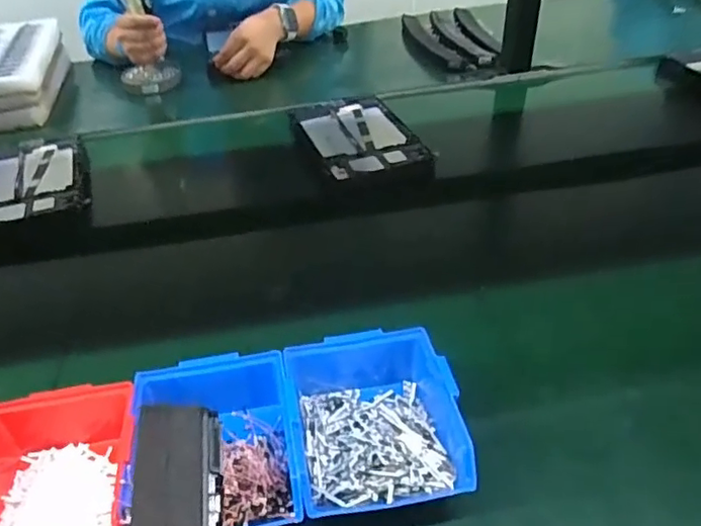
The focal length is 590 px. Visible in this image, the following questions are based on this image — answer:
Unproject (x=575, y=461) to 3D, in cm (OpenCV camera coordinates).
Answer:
(17.4, 15.5, 47.5)

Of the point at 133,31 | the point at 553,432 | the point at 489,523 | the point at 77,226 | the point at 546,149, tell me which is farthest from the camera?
the point at 546,149

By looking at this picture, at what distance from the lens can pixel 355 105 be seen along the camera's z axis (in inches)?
37.91

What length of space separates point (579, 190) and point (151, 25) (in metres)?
0.777

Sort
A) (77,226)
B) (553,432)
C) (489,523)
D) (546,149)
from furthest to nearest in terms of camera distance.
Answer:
(546,149), (77,226), (553,432), (489,523)

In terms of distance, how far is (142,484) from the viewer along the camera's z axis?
0.183 meters

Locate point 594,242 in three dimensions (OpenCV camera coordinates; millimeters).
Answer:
(386, -33, 975)

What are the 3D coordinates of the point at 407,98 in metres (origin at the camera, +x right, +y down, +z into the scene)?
(0.102, -0.299, 1.089)

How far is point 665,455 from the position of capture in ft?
1.552

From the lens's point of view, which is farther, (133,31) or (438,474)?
(133,31)

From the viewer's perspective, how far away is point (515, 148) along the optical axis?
3.823ft

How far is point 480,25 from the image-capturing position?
4.046 feet

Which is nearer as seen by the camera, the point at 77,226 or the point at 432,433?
the point at 432,433

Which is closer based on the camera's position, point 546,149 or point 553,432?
point 553,432

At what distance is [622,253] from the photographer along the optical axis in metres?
0.948

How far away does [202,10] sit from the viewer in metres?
1.288

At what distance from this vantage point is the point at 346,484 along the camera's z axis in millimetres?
436

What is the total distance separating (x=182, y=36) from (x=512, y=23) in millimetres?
726

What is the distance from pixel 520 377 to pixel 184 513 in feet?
1.296

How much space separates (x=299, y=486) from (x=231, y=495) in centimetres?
5.5

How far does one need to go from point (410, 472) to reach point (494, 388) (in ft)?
0.408

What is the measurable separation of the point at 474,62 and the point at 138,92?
24.98 inches

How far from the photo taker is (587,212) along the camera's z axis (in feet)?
3.206
